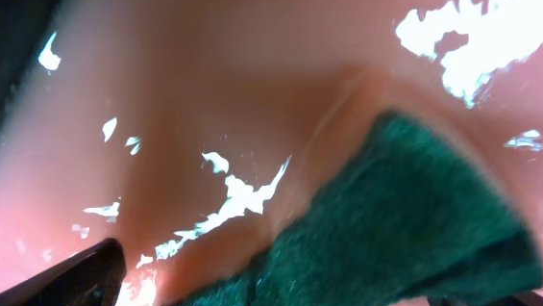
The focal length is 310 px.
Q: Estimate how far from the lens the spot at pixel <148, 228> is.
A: Depth: 9.4 cm.
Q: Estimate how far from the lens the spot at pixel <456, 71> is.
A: Depth: 6.7 cm.
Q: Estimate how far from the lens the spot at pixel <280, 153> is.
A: Depth: 7.8 cm.
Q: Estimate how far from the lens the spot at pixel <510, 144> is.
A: Depth: 7.4 cm.
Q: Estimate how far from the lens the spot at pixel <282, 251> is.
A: Depth: 9.3 cm.
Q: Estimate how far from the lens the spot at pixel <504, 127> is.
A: Depth: 7.2 cm.
